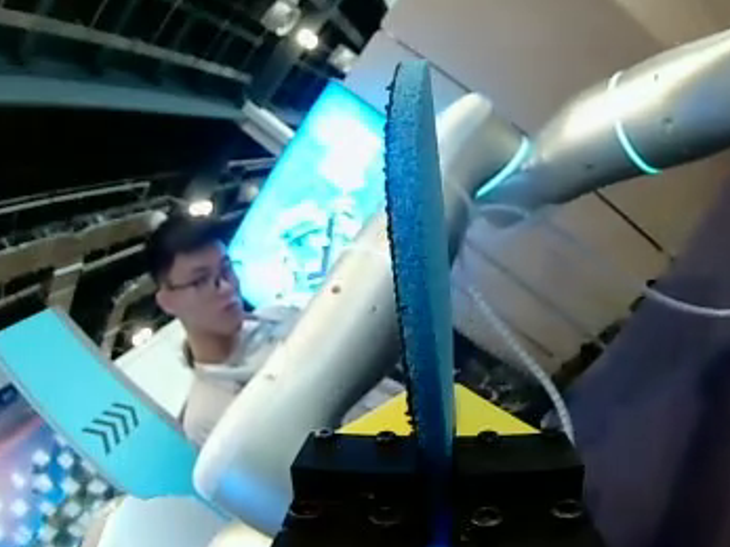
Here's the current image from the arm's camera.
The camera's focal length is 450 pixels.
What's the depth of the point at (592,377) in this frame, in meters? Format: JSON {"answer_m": 0.855}
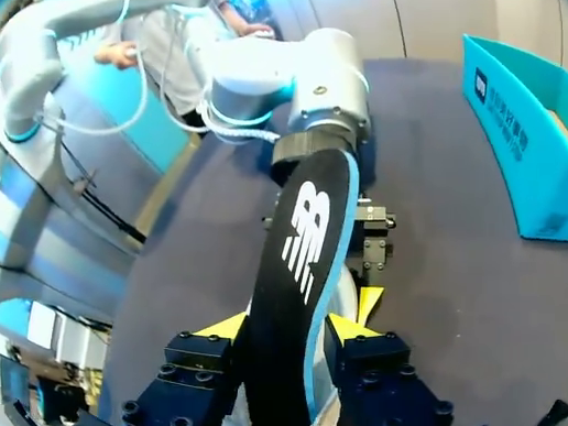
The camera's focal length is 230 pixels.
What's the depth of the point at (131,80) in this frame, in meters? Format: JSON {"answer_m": 1.627}
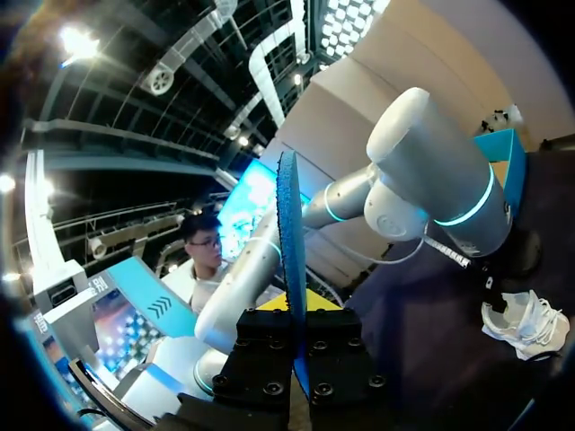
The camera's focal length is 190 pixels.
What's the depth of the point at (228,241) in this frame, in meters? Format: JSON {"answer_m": 1.818}
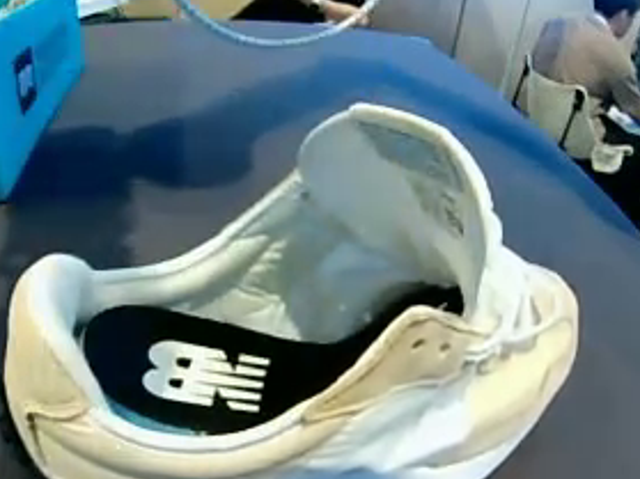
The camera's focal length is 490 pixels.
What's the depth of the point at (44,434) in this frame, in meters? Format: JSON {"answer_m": 0.115}
